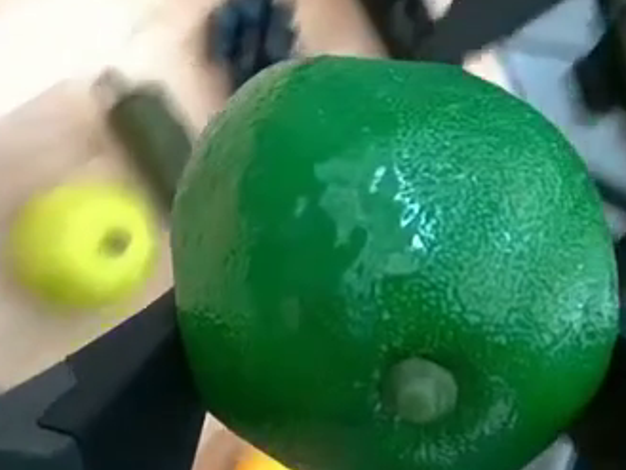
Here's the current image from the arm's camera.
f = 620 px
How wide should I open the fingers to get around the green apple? 70 millimetres
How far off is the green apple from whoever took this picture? 298 millimetres
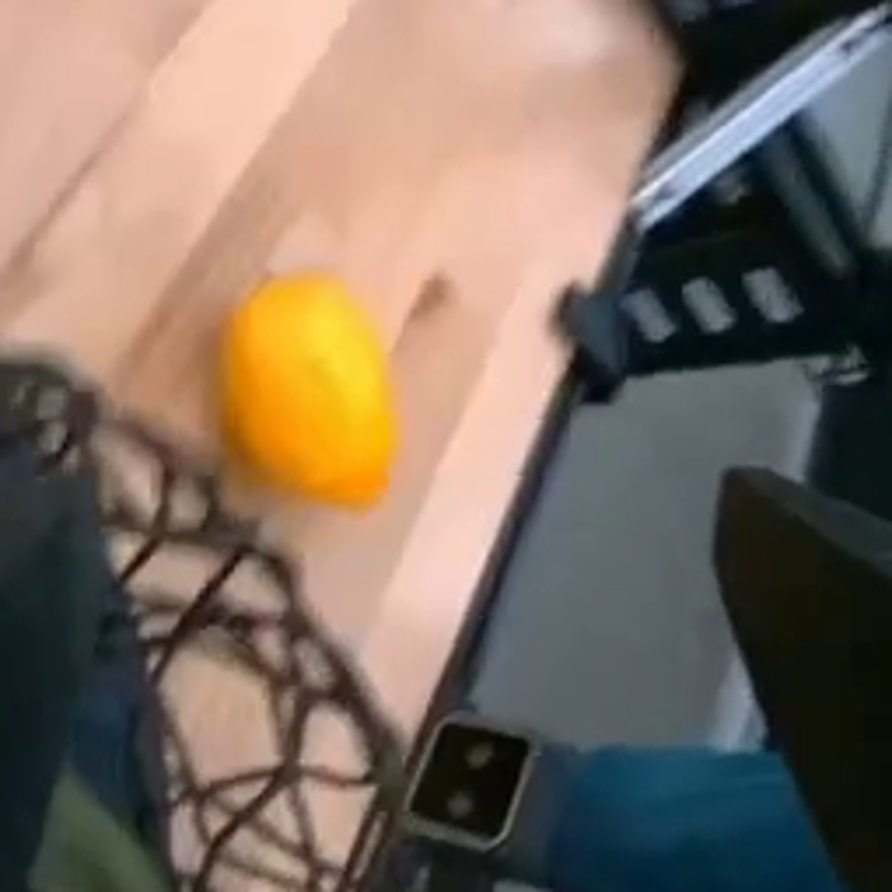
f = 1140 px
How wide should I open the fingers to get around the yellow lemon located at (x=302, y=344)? 53 millimetres
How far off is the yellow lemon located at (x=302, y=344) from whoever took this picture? 352 millimetres
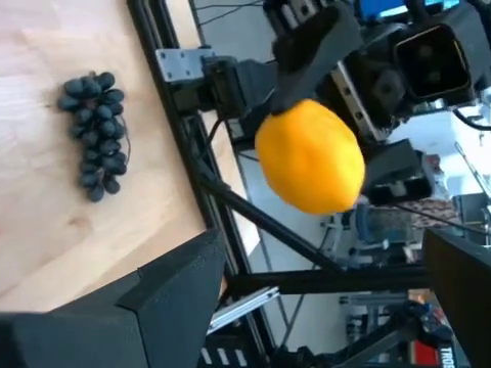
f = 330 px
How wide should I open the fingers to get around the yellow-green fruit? 51 millimetres
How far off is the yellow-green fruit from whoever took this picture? 164 millimetres
